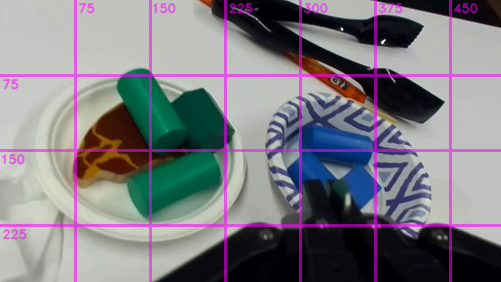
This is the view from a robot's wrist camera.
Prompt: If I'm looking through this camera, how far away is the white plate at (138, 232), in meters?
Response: ~0.253 metres

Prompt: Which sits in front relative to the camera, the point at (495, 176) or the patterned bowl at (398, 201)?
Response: the patterned bowl at (398, 201)

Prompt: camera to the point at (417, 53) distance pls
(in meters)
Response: ~0.568 metres

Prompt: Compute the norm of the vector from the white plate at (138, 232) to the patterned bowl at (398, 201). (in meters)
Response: ~0.211 metres

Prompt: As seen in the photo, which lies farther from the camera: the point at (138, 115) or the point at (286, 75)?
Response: the point at (286, 75)

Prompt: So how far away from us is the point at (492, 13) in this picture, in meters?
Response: ~3.019 metres

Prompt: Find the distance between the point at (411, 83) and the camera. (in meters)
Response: ~0.431 metres

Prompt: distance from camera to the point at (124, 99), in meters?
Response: ~0.297 metres

